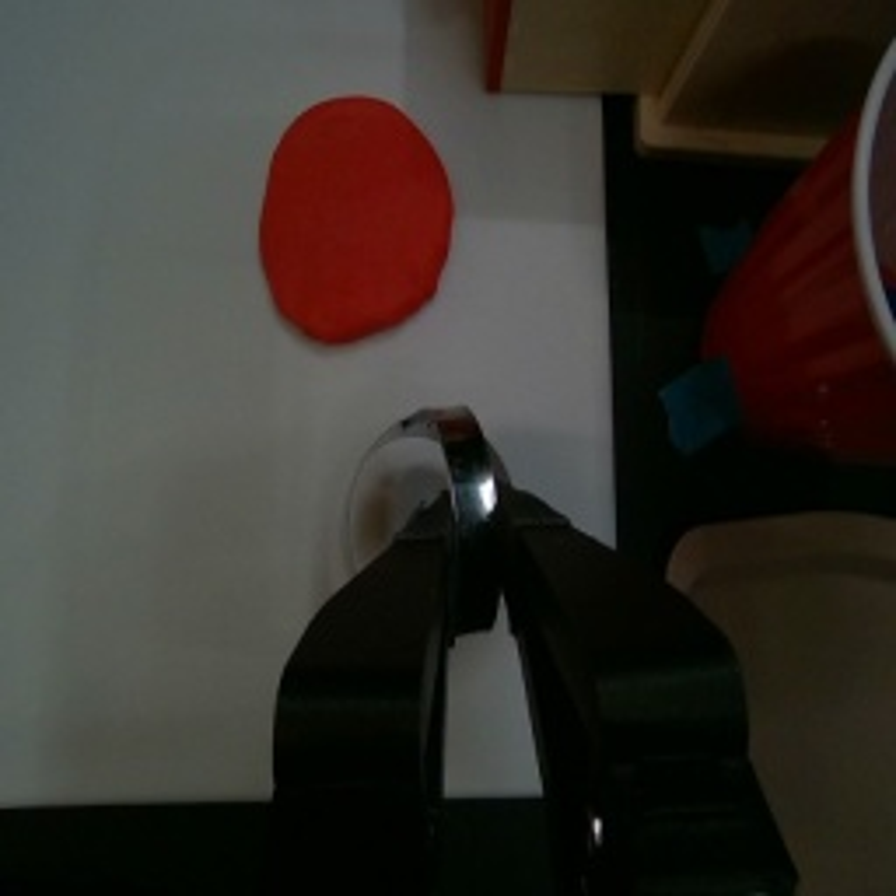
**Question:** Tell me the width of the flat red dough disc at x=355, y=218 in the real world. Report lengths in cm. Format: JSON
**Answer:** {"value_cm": 8.0}

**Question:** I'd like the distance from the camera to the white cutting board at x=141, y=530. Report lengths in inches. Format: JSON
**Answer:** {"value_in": 8.6}

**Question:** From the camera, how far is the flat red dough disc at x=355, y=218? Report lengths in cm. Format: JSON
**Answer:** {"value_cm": 22.6}

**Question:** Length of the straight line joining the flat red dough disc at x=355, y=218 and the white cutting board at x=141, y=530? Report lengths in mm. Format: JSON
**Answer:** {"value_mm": 128}

